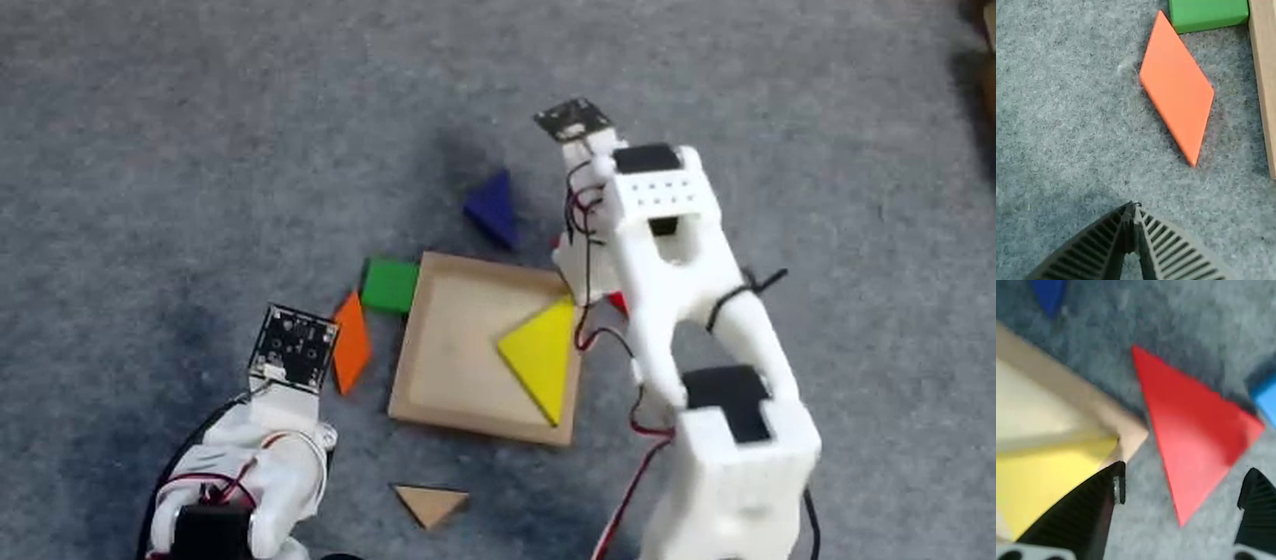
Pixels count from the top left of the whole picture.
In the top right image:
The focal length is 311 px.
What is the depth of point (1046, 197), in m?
0.147
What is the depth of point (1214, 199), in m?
0.135
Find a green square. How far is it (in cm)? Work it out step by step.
Pixel: (1206, 11)
Endpoints: (1170, 15), (1248, 15)
Span in the image = 1248 − 1170 = 78 px
True span ≈ 3.5 cm
Distance = focal length × true span ÷ span in the image = 311 × 3.5 ÷ 78 = 14.0 cm
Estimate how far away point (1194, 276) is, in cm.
8.3
